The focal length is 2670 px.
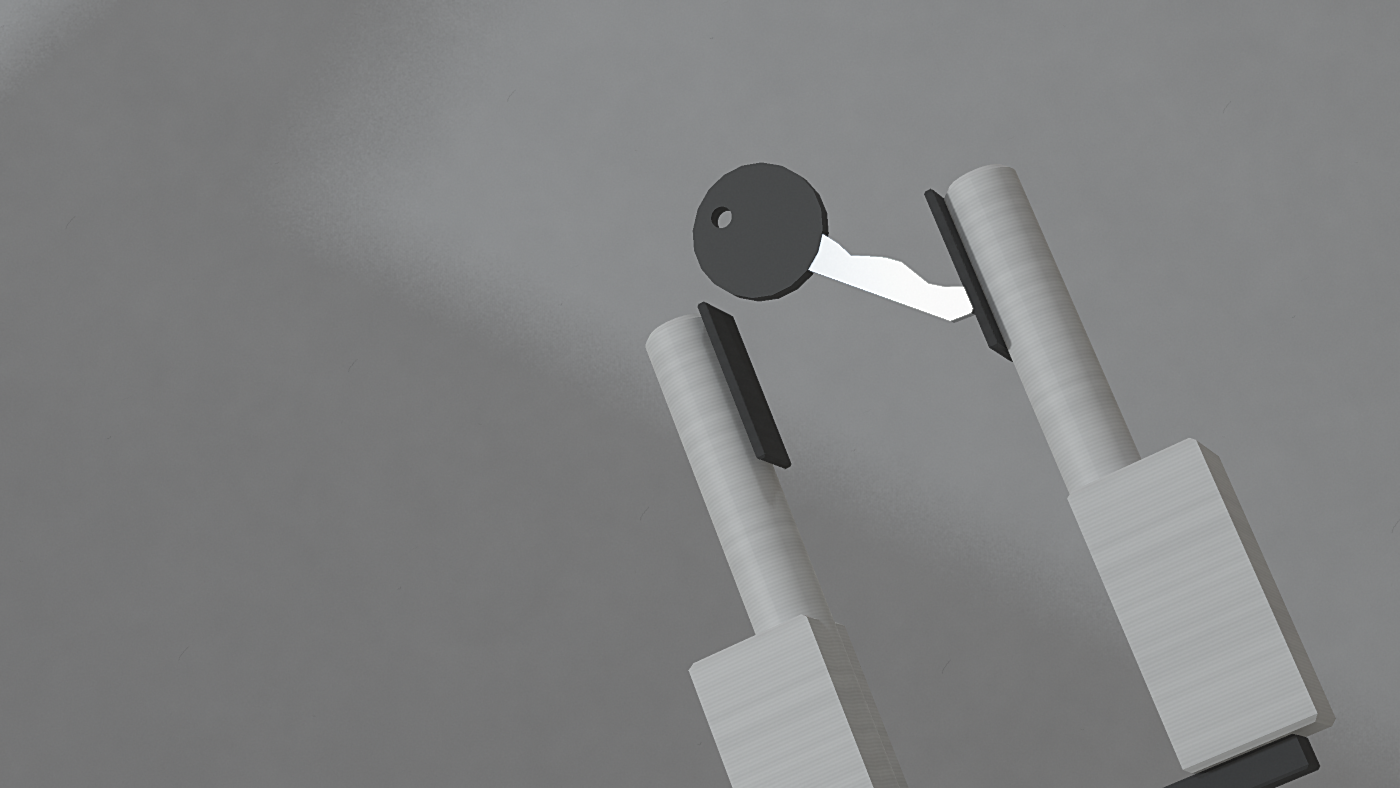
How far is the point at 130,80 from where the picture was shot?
157.6cm

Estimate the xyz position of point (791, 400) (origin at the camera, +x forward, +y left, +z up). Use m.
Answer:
(1.519, -0.052, -0.004)

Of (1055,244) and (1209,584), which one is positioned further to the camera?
(1055,244)

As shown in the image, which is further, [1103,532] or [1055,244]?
[1055,244]

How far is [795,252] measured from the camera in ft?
1.573

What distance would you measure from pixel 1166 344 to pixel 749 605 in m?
1.094

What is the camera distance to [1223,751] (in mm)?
430

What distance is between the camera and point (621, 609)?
1.483 meters

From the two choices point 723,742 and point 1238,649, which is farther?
point 723,742

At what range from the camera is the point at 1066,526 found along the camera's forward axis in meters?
1.498

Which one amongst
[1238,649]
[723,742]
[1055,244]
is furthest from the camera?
[1055,244]

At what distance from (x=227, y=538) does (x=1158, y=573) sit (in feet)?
3.645

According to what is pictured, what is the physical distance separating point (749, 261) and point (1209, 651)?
0.362 ft

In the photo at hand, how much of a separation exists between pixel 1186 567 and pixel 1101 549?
0.014 m

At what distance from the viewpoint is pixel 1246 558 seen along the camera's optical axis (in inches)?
17.07

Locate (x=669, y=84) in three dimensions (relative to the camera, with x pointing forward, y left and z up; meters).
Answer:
(1.576, 0.018, 0.183)

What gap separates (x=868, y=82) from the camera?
1.577 m

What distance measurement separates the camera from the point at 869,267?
474mm

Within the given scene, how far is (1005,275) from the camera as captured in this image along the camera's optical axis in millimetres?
459

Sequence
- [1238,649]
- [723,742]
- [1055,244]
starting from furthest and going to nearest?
[1055,244]
[723,742]
[1238,649]

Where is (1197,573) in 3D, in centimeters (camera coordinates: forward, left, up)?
(43.6, -8.1, -2.9)

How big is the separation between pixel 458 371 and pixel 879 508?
0.826 ft

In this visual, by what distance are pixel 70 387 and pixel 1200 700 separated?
117.4cm
